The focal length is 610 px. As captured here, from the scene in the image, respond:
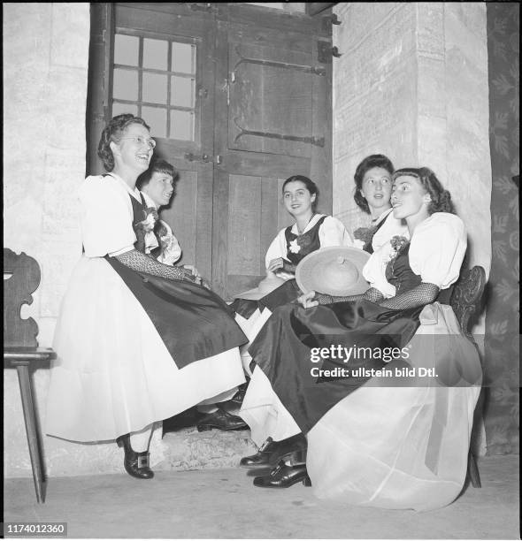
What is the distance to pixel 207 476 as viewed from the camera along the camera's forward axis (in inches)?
137

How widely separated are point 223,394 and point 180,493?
67 centimetres

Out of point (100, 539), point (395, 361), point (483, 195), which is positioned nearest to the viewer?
point (100, 539)

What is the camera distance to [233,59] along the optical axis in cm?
488

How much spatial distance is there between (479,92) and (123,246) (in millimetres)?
2776

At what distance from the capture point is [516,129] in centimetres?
444

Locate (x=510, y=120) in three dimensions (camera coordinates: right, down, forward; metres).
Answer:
(1.80, -1.08, 4.43)

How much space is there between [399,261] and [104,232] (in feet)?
5.31

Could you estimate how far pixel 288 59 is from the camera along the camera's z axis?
5039 millimetres

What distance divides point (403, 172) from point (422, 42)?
55.7 inches

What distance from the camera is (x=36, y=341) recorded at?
3.22m

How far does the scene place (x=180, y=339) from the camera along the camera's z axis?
332 centimetres

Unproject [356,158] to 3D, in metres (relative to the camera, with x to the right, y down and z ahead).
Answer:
(0.76, -0.89, 4.88)

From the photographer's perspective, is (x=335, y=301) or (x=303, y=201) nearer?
(x=335, y=301)

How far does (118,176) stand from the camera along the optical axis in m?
3.64

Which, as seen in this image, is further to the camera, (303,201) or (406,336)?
(303,201)

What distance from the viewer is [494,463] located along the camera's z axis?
3.99 metres

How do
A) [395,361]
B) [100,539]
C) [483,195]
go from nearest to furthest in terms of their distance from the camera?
[100,539] → [395,361] → [483,195]

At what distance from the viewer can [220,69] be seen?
4840 mm

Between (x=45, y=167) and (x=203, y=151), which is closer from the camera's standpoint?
(x=45, y=167)

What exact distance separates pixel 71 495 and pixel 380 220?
2542mm

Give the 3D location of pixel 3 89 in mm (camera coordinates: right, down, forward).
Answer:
(-1494, -1052, 3570)

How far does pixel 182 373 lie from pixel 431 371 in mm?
1298
